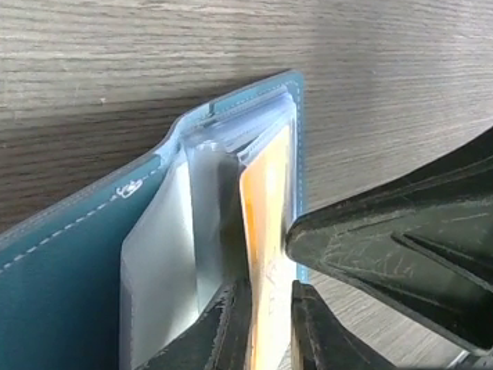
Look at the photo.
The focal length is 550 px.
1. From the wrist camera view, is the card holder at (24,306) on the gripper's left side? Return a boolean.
True
